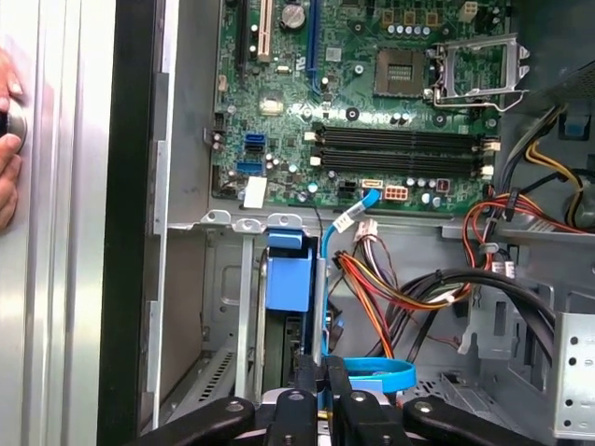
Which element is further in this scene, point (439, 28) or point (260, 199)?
point (439, 28)

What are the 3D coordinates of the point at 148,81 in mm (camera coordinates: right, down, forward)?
(-68, -65, 169)

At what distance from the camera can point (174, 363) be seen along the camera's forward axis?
25.0 centimetres

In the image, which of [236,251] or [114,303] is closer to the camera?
[114,303]

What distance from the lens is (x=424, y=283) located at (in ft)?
0.926

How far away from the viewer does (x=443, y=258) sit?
0.331 metres

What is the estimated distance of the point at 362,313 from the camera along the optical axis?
1.108 feet

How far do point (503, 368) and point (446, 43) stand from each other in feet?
0.884

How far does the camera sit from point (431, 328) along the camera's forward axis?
0.336 meters

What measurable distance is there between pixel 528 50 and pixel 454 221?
0.147 m

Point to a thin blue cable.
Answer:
[326, 243]

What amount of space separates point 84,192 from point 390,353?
30.8 cm

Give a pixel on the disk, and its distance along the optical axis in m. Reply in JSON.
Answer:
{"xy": [287, 278], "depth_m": 0.184}

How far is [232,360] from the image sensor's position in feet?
0.993

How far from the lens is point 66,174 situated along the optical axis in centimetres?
34.8

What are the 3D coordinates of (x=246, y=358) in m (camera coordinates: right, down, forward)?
(-0.027, 0.071, 0.190)

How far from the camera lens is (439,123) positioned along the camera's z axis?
0.319 metres

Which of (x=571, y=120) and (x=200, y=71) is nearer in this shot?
(x=200, y=71)

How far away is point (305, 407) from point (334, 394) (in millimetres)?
16
